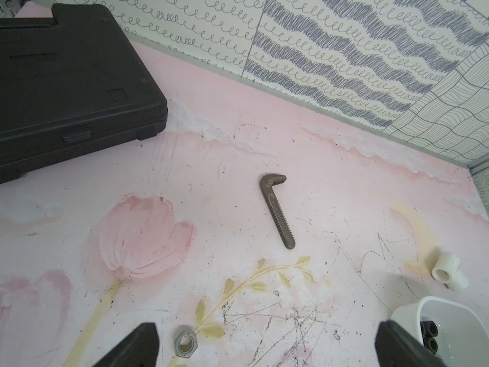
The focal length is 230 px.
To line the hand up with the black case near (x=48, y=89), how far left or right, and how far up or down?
Left 10.8 inches; up 3.0 inches.
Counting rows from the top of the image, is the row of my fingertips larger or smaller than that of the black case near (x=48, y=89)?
Larger.
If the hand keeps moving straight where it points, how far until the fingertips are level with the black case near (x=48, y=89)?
10.2 inches.
